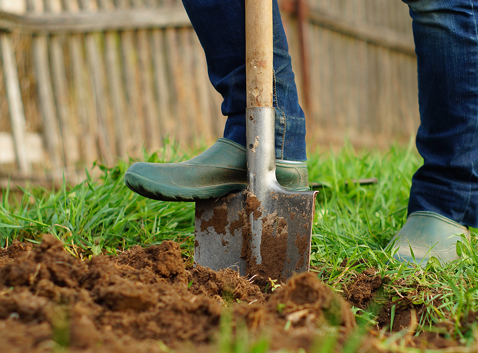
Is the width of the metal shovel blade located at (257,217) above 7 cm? Yes.
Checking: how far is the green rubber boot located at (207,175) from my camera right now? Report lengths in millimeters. 1030 mm.
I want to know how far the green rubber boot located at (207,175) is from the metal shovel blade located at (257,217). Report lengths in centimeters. 10.5 cm.
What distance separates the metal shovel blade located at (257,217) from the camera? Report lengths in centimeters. 100.4 cm.
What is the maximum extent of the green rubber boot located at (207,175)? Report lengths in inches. 11.3 in.
